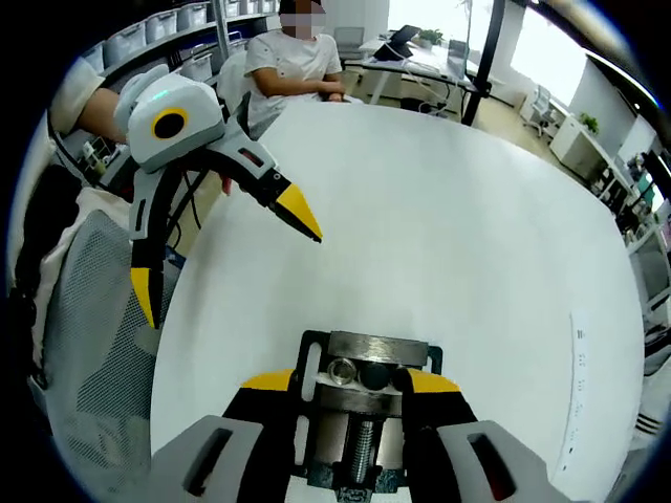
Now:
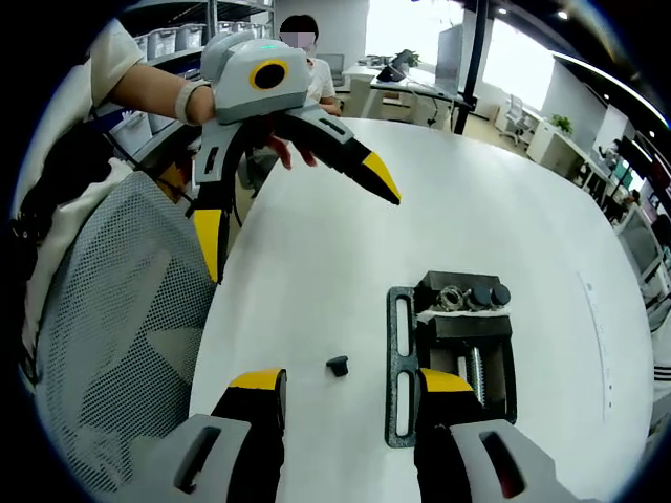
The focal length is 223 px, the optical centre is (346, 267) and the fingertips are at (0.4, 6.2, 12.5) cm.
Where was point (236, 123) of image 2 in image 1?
[159, 169]
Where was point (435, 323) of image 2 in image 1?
[321, 391]
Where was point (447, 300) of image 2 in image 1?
[337, 372]
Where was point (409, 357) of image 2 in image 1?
[310, 404]
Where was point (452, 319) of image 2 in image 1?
[340, 390]
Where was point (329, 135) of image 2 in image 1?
[246, 169]
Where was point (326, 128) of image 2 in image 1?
[243, 160]
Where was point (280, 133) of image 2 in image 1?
[205, 167]
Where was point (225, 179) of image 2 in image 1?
[154, 232]
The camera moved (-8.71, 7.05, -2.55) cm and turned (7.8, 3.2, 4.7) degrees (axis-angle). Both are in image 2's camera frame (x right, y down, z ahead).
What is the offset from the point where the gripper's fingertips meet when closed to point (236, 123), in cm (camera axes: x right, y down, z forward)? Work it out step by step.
Same point in image 1: (159, 169)
Lens distortion: too large to triangulate
Depth ≈ 13.5 cm
Right of the camera ≈ -8.9 cm
Down from the camera ≈ -11.7 cm
Offset = (right, down, depth) - fingertips = (-8.9, -11.7, 13.5) - (0.4, 6.2, 12.5) = (-9.3, -17.9, 1.0) cm
Is that point where the fingertips would close? no
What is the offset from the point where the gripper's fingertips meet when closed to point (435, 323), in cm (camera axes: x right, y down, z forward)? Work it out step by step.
Same point in image 1: (321, 391)
Lens distortion: too large to triangulate
Depth ≈ 15.8 cm
Right of the camera ≈ 6.9 cm
Down from the camera ≈ 4.3 cm
Offset = (right, down, depth) - fingertips = (6.9, 4.3, 15.8) - (0.4, 6.2, 12.5) = (6.5, -1.9, 3.3) cm
Is that point where the fingertips would close? no
